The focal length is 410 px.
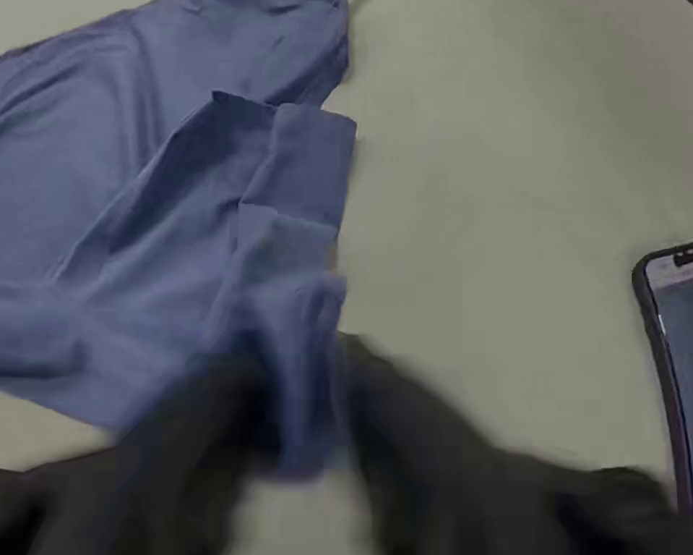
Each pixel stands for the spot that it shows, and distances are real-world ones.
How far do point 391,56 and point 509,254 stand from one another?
197 millimetres

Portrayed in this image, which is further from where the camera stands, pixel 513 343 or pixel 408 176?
pixel 408 176

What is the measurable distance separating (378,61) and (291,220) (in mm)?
177

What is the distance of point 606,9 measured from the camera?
333 millimetres

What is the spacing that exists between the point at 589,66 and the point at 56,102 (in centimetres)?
50.4

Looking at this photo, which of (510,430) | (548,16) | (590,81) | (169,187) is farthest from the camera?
(548,16)

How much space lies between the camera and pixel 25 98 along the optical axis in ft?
1.02

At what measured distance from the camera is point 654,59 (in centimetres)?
29.0

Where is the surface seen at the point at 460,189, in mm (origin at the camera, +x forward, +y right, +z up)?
(242, 70, 51)

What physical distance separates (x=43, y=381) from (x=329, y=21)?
34.8 centimetres

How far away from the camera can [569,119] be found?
0.26 metres

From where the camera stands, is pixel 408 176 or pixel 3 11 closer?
pixel 408 176

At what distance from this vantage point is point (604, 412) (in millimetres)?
179

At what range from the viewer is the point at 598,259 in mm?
214

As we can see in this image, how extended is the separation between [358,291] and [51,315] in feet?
0.59

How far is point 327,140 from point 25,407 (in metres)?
0.25

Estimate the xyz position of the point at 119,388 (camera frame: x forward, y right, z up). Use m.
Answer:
(0.192, -0.114, -0.064)

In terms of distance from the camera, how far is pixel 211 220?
0.23 m

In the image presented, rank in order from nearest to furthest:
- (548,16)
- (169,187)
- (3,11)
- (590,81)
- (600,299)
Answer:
(600,299) < (169,187) < (590,81) < (548,16) < (3,11)

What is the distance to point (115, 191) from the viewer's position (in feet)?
0.81

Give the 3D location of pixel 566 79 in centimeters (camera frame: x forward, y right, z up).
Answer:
(28.2, 18.7, 14.9)

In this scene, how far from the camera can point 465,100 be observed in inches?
10.90

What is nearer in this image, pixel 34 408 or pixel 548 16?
pixel 34 408
